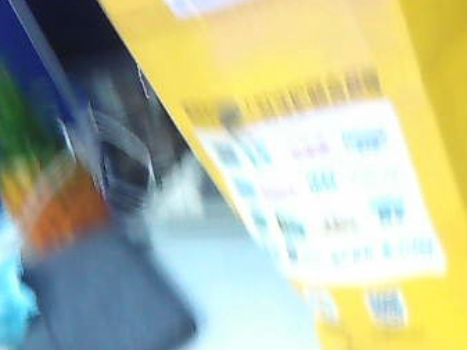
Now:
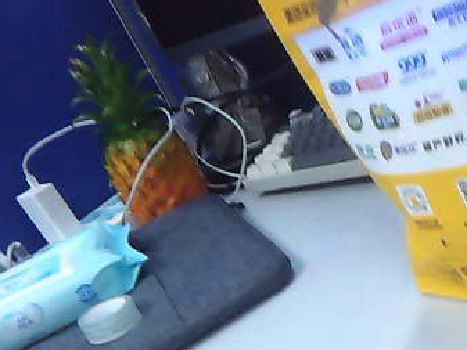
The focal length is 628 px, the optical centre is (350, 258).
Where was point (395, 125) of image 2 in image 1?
[301, 232]
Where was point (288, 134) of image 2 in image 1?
hidden
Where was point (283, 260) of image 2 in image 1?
[185, 319]
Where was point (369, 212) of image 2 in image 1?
hidden
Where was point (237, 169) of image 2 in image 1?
[144, 194]
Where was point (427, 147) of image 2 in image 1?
[335, 257]
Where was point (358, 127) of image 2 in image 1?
[263, 228]
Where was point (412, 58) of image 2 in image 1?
[319, 174]
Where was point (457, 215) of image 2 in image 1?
[364, 323]
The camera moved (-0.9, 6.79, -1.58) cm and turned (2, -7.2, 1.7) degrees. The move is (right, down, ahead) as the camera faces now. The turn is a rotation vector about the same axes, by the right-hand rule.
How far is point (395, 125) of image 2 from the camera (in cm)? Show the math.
Same point in image 1: (301, 232)
Lens distortion: small
With the camera's turn undone = (301, 232) rotated by (-2, 7.2, -1.7) degrees = (380, 254)
Shift in y = 254 - 125 = 129 px
Pixels from centre = 254 - 258 = -4 px
Depth = (focal length × move down - pixels from centre × move ahead) / shift = (628 × 6.79 - (-4) × (-1.58)) / 129 = (4264.12 - 6.32) / 129 = 4257.8 / 129 = 33.0 cm
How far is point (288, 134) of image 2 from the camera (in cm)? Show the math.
Same point in image 1: hidden, so can't triangulate
Estimated depth ≈ 75.4 cm
